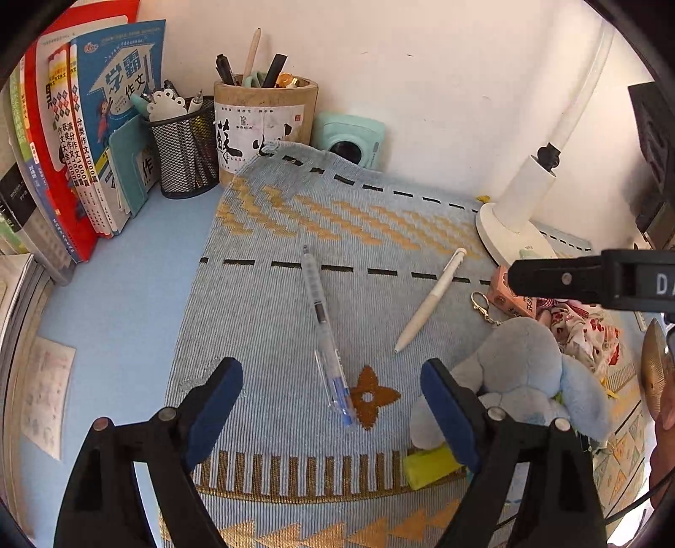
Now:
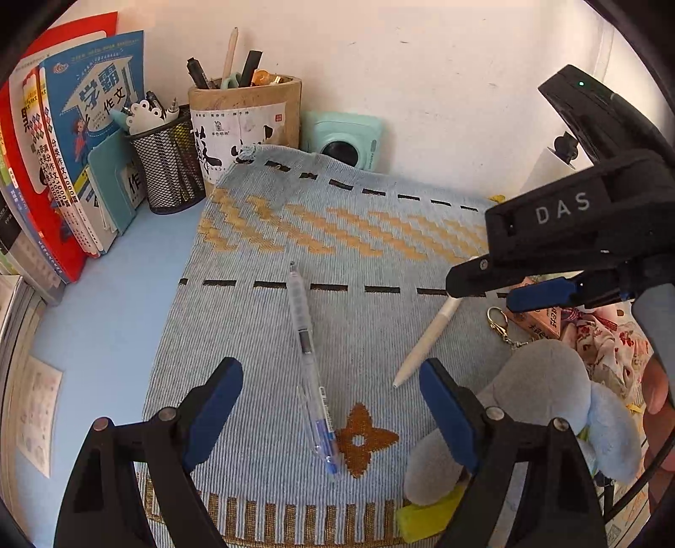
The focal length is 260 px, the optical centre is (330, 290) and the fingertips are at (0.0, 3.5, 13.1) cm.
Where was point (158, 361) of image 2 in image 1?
[183, 332]
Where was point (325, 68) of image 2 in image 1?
[337, 74]
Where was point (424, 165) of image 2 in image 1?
[419, 166]
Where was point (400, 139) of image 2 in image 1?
[400, 142]
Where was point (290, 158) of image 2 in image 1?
[305, 154]
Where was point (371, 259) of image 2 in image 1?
[372, 246]
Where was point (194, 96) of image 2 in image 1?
[220, 91]
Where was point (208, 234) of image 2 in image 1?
[226, 218]
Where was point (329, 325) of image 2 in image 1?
[338, 300]
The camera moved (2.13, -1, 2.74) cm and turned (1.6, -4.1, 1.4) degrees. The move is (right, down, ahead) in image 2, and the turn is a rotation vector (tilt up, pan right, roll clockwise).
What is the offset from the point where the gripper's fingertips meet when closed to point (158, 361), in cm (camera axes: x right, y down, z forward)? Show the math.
In image 1: (183, 332)
Lens distortion: too large to triangulate
Estimated depth: about 13.7 cm
Right of the camera: about -11.2 cm
Down from the camera: about 4.7 cm
Offset = (right, down, depth) - fingertips = (-11.2, 4.7, 13.7) - (0.0, 3.5, 13.1) = (-11.2, 1.2, 0.6) cm
Is that point where the fingertips would close? no
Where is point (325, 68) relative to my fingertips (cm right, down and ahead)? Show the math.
In image 1: (337, 74)
Lens distortion: too large to triangulate
Estimated depth: about 17.9 cm
Right of the camera: about -0.5 cm
Down from the camera: about -21.0 cm
Offset = (right, down, depth) - fingertips = (-0.5, -21.0, 17.9) - (0.0, 3.5, 13.1) = (-0.5, -24.5, 4.8) cm
Is that point where the fingertips would close? no
